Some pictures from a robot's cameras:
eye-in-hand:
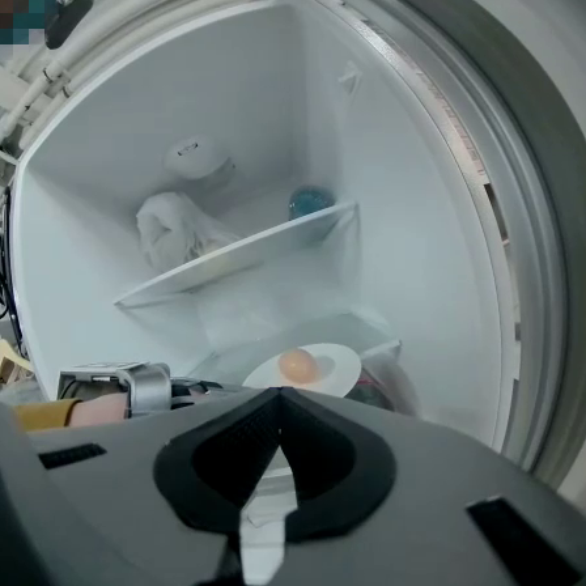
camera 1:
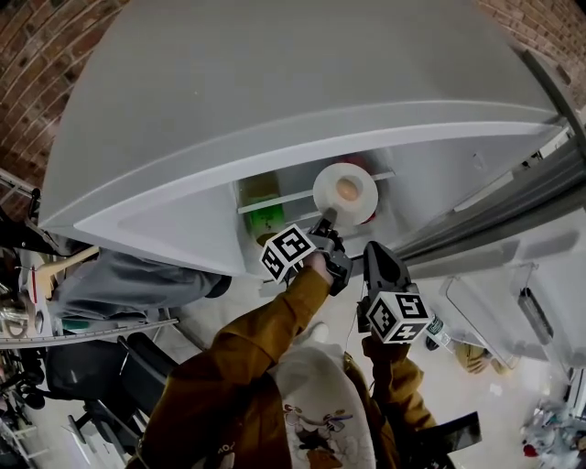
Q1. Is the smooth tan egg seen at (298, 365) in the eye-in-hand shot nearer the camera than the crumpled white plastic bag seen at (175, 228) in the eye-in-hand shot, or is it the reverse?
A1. the smooth tan egg

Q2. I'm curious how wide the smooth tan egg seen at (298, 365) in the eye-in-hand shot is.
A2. 4.8cm

